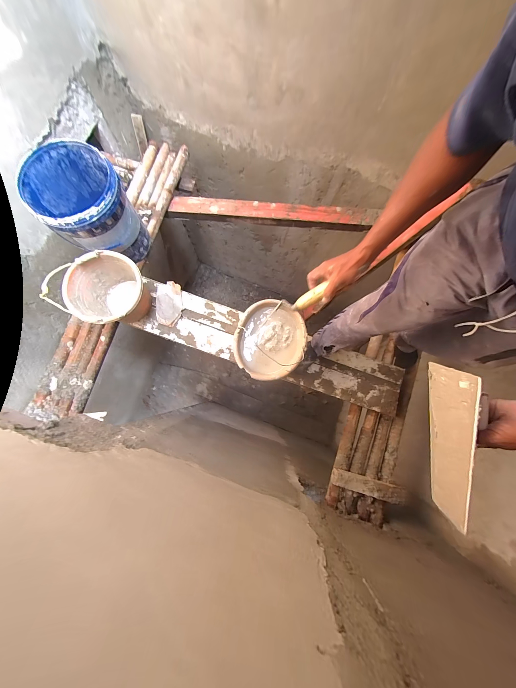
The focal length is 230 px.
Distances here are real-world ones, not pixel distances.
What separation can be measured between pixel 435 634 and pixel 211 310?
1019 mm

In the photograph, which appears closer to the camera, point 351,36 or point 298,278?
point 351,36

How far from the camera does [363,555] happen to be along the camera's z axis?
591 millimetres

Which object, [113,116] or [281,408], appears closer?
[113,116]

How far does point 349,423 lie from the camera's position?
96.4 cm

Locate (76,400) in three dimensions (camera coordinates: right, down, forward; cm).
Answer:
(-73.4, 22.9, 93.9)

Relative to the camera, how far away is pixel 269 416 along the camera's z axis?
2.245m

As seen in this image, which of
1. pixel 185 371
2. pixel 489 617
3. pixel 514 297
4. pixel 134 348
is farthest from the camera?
pixel 185 371

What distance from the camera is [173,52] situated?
86.9cm

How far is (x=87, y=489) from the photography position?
1.533 feet

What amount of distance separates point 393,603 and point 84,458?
747 millimetres

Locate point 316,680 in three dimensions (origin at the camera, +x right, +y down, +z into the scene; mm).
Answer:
(73, 420, 290)

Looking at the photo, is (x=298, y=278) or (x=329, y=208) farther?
(x=298, y=278)

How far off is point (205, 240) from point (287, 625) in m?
2.201

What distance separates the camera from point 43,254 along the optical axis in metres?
1.004

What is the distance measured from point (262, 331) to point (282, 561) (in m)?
0.613

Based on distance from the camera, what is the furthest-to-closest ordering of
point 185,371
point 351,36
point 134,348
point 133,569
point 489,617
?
1. point 185,371
2. point 134,348
3. point 351,36
4. point 489,617
5. point 133,569

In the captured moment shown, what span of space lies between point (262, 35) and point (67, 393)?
1.433 meters

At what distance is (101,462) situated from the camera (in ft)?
1.905

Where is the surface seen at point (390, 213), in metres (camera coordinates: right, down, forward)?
(0.223, -0.219, 0.390)

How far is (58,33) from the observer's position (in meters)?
0.757

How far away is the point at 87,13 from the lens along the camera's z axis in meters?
0.807

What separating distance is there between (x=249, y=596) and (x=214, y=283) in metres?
2.392
